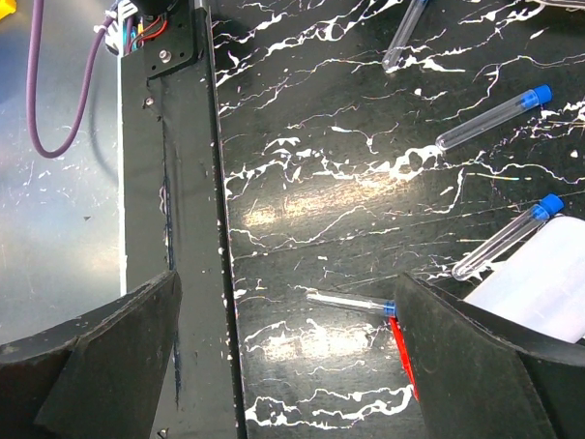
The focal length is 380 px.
With the gripper at the image centre, which of its sides is more likely to bump the translucent bottle at (533, 218), left or right?
right
If this photo were mirrored by mistake, on which side of the blue-capped tube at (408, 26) would the translucent bottle at (533, 218) appear, right or left?
left
To get the blue-capped tube out of the picture by the shortest sideways route, do I slide it left or right?
right
